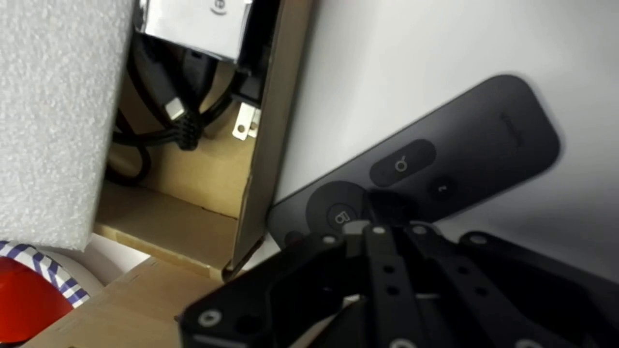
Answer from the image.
The spot at (290, 38) — depth? -> 0.149 meters
Which is nearer to the camera, would you say: the spot at (111, 155) or the spot at (511, 75)? -> the spot at (511, 75)
Please give distance of the spot at (290, 38) from the spot at (1, 103). -> 0.117 meters
The spot at (1, 103) — depth? -> 0.140 meters
